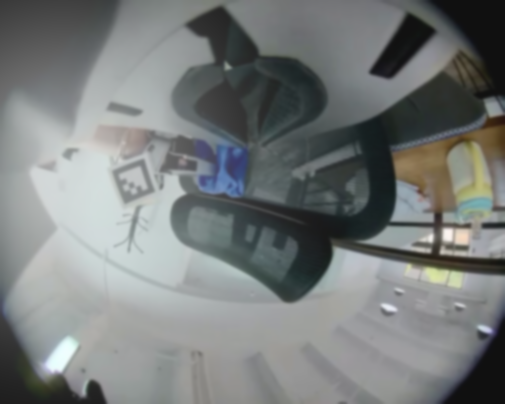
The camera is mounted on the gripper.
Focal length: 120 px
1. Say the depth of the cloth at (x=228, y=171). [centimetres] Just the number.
23.0
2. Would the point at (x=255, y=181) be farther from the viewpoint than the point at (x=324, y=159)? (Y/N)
Y.
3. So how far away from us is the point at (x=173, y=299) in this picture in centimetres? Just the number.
108.9
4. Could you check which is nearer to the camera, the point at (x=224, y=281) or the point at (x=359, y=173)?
point at (x=359, y=173)
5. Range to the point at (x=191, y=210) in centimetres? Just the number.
27.9
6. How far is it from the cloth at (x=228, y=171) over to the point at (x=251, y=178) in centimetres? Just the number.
5.2
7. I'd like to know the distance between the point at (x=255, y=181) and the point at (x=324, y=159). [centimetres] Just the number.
13.8
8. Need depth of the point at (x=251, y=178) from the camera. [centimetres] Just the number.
24.8
